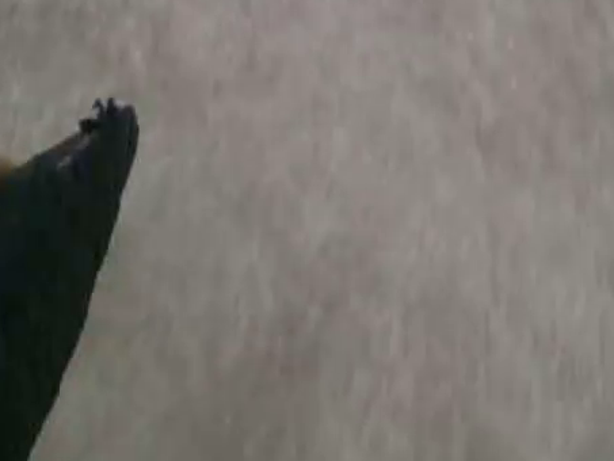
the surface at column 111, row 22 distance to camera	34 cm.
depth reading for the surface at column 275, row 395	27 cm.
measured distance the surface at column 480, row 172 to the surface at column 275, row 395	16 cm.
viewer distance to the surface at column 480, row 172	36 cm.
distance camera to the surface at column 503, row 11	44 cm.
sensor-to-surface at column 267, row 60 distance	36 cm.
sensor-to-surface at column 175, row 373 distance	27 cm.
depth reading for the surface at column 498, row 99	40 cm.
